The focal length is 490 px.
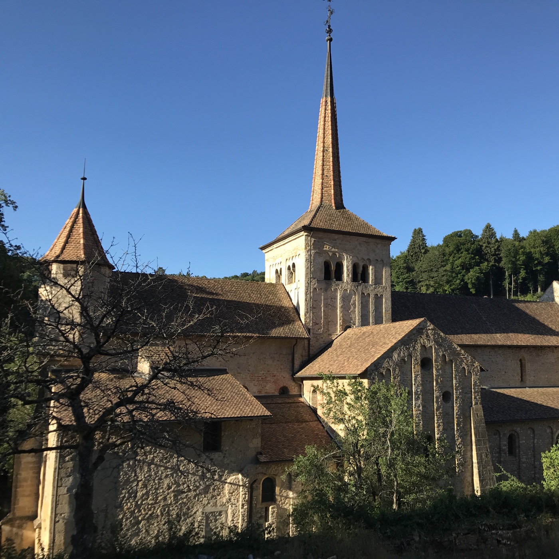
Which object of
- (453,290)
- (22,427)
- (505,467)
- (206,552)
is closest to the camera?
(206,552)

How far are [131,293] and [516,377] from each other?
23.0 meters

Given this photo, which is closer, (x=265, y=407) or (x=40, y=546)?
(x=40, y=546)

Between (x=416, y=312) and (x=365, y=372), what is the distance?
9.50 metres

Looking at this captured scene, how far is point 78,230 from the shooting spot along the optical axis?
20.0 metres

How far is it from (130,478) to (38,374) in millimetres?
4334

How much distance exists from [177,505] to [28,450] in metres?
6.97

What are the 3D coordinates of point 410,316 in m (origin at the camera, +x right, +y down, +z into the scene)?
(7.05, 2.01, 26.58)

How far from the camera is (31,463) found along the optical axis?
16891 millimetres

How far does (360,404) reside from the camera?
17312 millimetres

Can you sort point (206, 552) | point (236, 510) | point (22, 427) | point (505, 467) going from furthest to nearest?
point (505, 467), point (236, 510), point (22, 427), point (206, 552)

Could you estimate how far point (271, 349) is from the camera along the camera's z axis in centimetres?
2283

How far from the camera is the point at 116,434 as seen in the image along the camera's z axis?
15250 millimetres

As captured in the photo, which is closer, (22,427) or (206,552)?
(206,552)

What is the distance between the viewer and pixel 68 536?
14.5m

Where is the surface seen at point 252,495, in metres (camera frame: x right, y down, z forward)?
(-0.94, 7.44, 17.00)

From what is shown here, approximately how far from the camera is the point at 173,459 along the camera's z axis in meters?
16.1

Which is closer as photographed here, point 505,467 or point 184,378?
point 184,378

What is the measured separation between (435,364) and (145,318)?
1166 cm

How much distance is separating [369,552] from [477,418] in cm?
1142

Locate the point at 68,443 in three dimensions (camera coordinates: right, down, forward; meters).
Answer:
(-6.28, 4.87, 14.64)

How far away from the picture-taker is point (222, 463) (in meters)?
16.8

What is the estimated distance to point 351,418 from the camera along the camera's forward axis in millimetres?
17328
